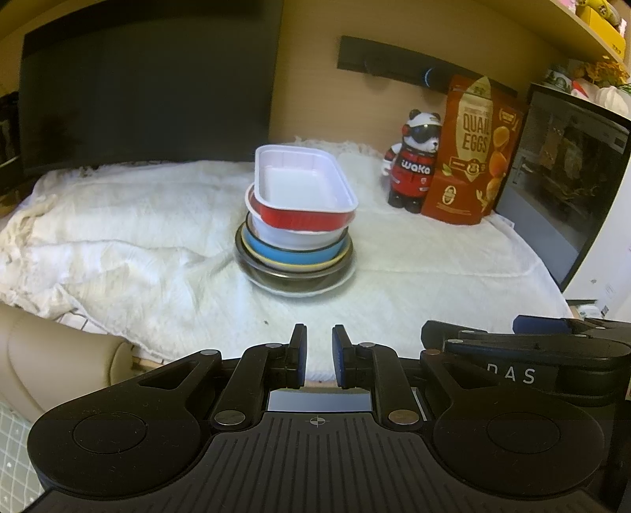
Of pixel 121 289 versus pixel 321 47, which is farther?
pixel 321 47

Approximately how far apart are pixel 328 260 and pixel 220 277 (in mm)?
163

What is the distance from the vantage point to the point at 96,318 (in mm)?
309

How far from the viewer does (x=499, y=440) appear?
4.7 cm

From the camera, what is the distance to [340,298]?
44.1 centimetres

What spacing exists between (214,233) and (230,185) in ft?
0.45

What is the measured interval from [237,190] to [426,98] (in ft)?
1.72

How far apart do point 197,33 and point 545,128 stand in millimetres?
823

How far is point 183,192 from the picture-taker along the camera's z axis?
53.7cm

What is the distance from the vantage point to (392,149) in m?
0.64

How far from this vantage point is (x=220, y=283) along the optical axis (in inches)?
16.24

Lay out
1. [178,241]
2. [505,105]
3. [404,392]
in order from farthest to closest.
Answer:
[505,105] > [178,241] > [404,392]

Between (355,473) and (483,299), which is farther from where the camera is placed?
(483,299)

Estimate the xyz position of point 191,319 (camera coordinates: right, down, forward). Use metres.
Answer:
(-0.162, 0.074, 0.357)

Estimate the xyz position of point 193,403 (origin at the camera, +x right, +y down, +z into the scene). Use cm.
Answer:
(-3.3, 3.8, 6.8)

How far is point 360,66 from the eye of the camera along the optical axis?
1.912 feet

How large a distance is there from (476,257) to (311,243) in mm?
421

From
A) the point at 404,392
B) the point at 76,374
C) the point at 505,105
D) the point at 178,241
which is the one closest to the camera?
the point at 404,392

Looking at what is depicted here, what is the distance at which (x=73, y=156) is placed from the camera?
518 millimetres

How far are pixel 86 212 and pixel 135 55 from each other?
13.88 inches

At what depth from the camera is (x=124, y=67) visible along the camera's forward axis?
432 millimetres

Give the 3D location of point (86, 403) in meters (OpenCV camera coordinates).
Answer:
(-0.060, 0.037, 0.053)
